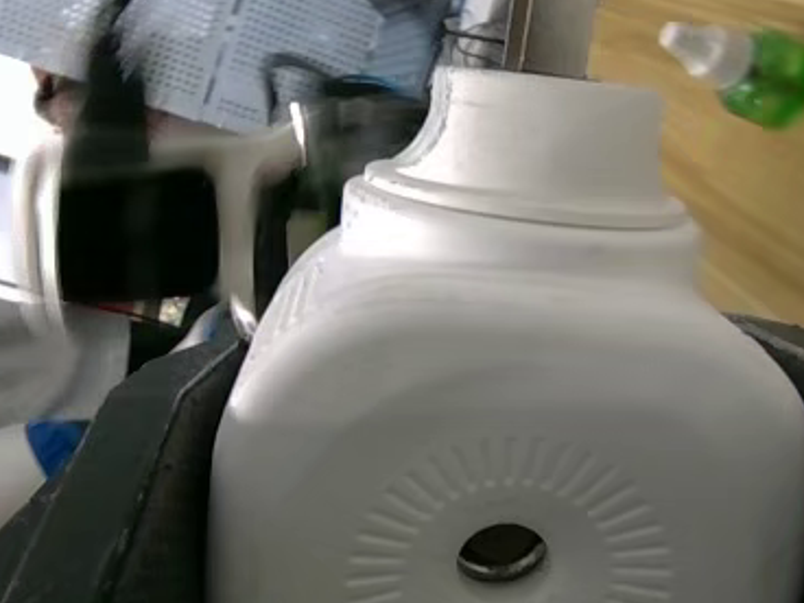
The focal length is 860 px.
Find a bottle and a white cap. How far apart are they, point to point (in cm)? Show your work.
Bottle: at (765, 71), depth ≈ 41.9 cm
White cap: at (715, 53), depth ≈ 41.4 cm
Gap in the image plane ≈ 2.8 cm
Depth gap = 41.9 - 41.4 = 0.5 cm
Distance = √(gap in the image plane² + depth gap²) = √(2.8² + 0.5²) = 2.8 cm
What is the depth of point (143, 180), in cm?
19.8
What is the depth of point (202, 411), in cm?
8.1
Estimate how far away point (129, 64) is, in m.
0.195
